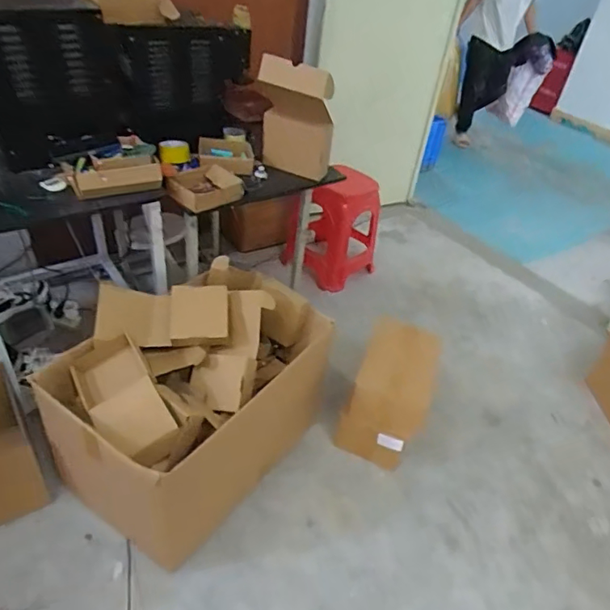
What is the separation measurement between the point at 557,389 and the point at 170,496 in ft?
5.137

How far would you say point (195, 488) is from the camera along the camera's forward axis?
1.488 metres

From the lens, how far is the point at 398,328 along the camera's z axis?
1.618m

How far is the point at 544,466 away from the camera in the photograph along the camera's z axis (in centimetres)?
169.2

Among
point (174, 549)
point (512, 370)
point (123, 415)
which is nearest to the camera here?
point (123, 415)

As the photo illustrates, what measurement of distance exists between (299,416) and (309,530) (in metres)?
0.335

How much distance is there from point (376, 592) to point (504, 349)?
1286 millimetres

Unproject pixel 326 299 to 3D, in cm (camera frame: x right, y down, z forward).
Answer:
(9.5, -2.2, 223.6)

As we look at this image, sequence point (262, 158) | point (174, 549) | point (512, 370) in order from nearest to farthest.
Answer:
point (174, 549), point (262, 158), point (512, 370)

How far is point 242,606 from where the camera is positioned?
125.6 cm

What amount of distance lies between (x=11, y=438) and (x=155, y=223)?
720 mm

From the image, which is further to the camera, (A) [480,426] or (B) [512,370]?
(B) [512,370]

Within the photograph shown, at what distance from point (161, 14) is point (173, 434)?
100.7 cm

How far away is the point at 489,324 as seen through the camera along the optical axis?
234.2 cm

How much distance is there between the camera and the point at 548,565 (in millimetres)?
1419

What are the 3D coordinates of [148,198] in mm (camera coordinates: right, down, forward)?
(-396, -268, 1322)

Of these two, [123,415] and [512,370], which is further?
[512,370]

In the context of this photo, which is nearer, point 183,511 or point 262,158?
point 183,511

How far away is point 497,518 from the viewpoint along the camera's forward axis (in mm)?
1525

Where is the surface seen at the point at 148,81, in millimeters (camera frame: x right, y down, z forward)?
(-414, -592, 1397)

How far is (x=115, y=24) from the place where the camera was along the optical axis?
1.285 m

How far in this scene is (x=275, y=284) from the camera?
5.177 feet

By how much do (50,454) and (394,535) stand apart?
40.70 inches
